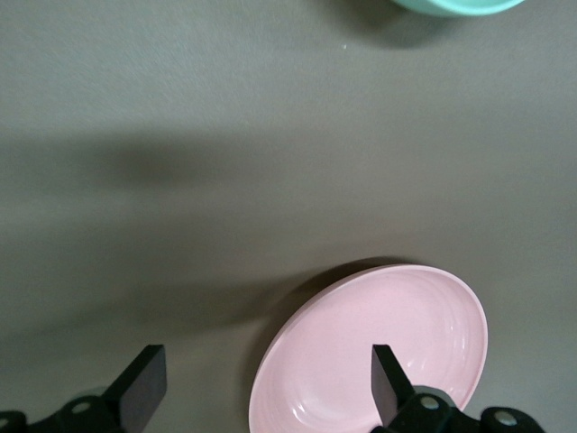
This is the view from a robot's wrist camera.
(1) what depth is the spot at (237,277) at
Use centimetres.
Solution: 22.4cm
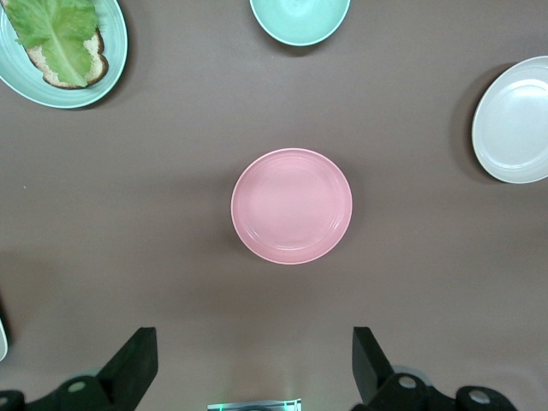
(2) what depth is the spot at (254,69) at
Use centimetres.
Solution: 50.1cm
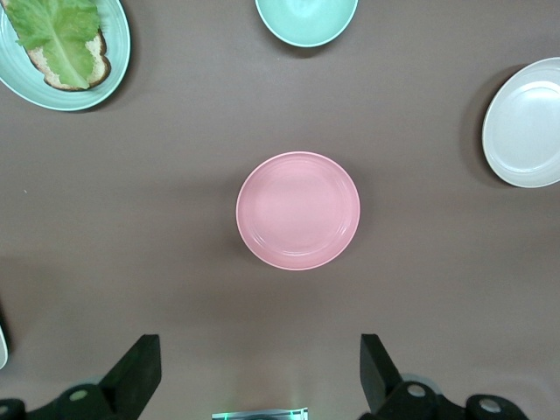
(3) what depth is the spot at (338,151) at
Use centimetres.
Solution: 54.3cm
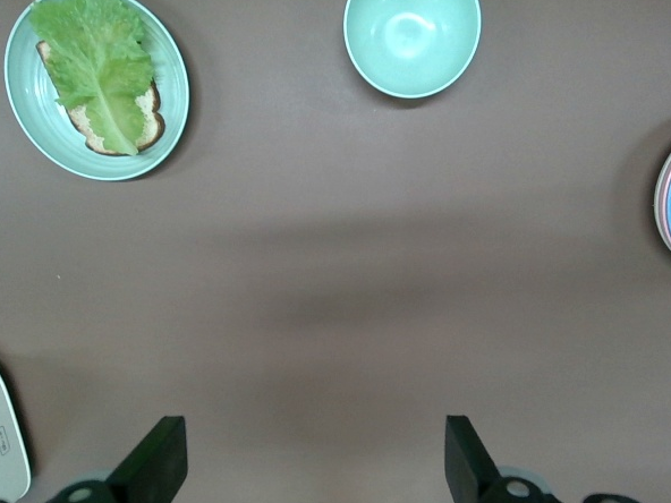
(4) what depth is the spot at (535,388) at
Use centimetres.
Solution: 57.2cm
